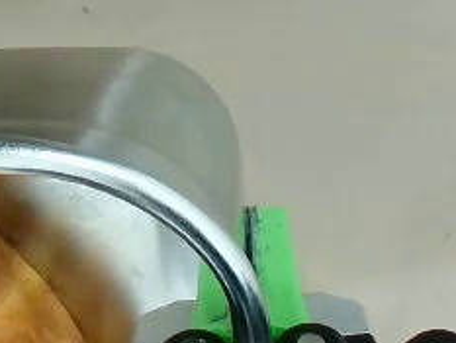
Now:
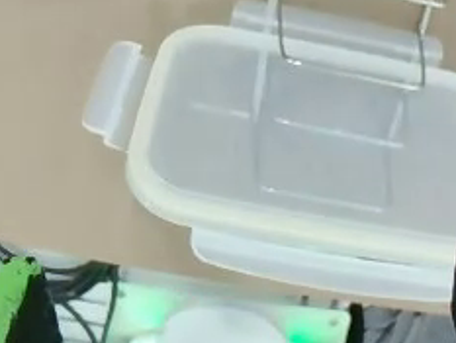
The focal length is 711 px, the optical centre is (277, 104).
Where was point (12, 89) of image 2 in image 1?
out of view
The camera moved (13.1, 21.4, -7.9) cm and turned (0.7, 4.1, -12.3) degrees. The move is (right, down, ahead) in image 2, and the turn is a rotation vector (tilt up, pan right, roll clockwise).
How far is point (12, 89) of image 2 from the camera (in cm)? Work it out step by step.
Match in image 1: out of view, so can't triangulate
Depth by eye ≈ 43.5 cm
